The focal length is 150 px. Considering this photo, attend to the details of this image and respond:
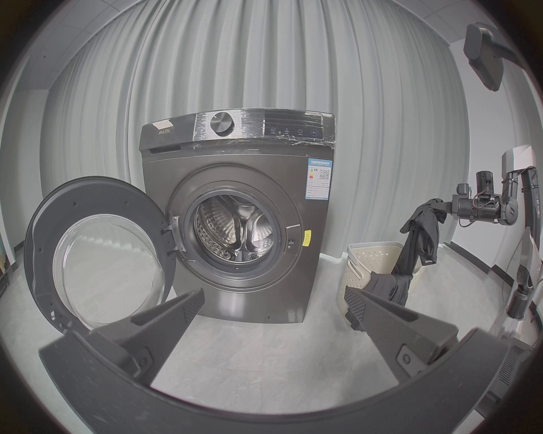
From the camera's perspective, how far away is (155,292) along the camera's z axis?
1.109 ft

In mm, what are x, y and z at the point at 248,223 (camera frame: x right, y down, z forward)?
(-113, 35, 735)

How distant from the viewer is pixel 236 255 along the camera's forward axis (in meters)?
0.766

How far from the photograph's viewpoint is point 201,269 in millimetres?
502

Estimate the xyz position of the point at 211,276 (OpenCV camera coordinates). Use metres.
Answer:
(-0.226, 0.225, 0.510)

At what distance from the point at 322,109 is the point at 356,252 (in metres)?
0.859

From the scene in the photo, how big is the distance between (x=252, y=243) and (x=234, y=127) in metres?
0.596

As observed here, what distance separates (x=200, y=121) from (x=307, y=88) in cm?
84.0

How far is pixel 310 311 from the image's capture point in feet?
2.219

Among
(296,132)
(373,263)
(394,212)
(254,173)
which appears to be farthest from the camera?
(394,212)

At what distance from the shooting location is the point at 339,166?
0.924 metres

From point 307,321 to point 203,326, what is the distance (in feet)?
1.669

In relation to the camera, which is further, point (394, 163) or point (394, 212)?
point (394, 212)

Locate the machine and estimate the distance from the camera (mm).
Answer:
(243,215), 701 mm

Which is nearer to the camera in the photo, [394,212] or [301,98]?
[301,98]

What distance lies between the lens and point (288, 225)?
0.436 m

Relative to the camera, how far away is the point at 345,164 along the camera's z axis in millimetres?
898

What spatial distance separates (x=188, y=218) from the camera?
1.411ft
